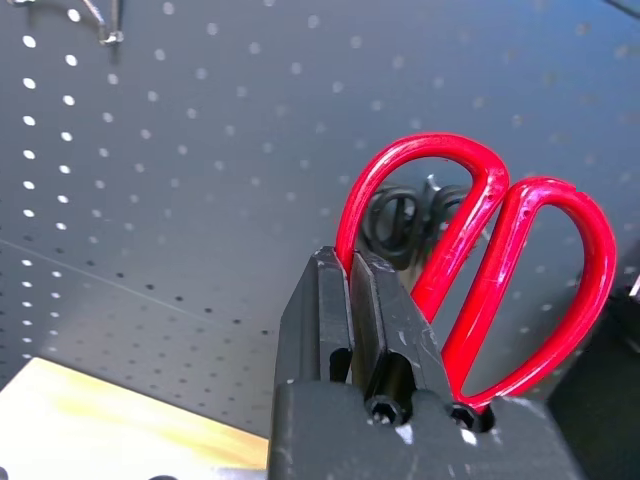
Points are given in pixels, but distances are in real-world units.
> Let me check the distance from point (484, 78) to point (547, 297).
15.3 centimeters.
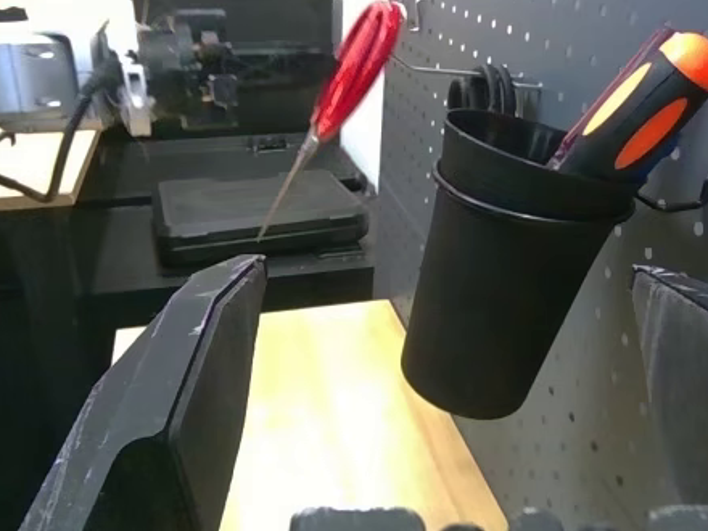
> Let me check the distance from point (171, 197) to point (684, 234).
92.9 centimeters.
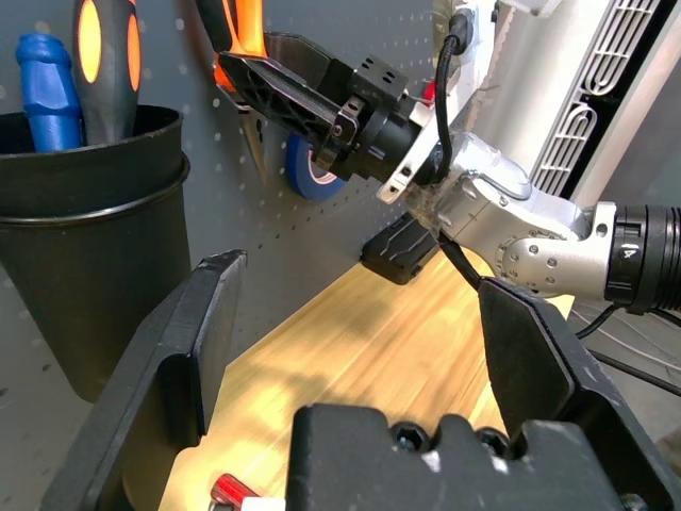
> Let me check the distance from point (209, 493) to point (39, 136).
31.3 centimeters.
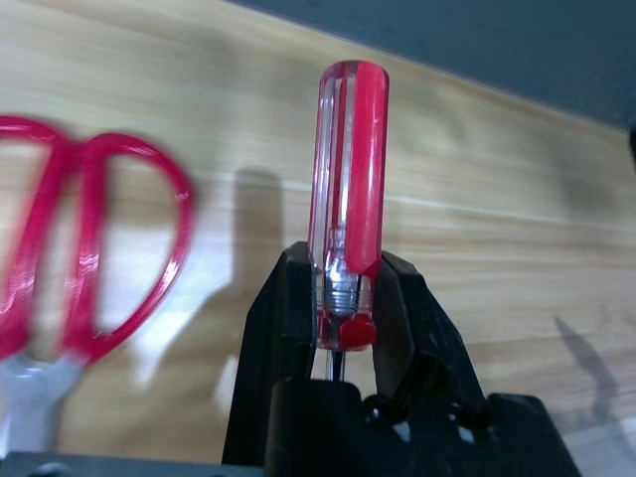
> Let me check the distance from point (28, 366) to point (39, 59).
12.1 centimeters.
